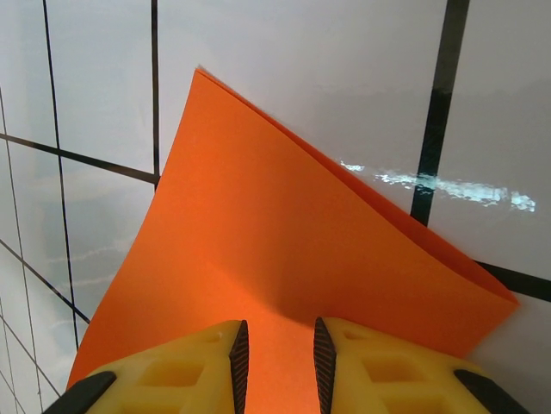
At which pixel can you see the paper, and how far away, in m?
(283, 232), 0.097 m

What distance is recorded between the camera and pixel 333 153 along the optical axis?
8.3cm

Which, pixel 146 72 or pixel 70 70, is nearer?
pixel 146 72

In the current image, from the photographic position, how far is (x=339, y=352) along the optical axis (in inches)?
2.76

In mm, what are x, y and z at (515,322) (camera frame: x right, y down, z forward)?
(46, 21, 65)

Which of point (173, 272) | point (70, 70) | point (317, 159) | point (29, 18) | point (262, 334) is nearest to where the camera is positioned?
point (317, 159)

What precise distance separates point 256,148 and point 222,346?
54 millimetres

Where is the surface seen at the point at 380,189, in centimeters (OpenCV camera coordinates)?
(2.4, -0.5, 7.7)

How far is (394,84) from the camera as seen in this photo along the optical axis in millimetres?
72

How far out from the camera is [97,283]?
0.615 ft

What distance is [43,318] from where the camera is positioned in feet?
0.877

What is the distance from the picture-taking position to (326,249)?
0.291 feet

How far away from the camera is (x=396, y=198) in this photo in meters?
0.075

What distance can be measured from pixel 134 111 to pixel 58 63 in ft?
0.253

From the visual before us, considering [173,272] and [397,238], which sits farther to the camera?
[173,272]

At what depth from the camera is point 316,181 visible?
8.7cm

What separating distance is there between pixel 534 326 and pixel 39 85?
248 millimetres

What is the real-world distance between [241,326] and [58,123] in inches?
6.67
